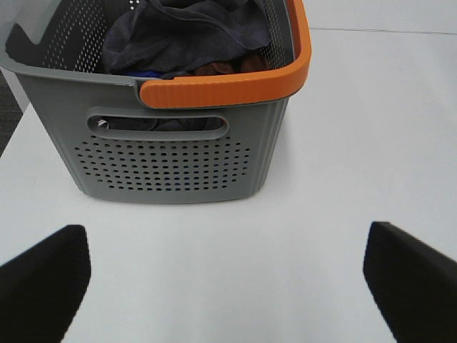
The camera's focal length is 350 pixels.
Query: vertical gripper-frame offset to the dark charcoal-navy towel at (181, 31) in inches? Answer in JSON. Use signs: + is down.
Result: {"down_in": -2.4}
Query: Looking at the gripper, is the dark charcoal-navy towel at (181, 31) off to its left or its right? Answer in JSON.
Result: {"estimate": "left"}
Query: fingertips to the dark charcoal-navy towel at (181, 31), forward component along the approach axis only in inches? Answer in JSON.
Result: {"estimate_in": 13.6}
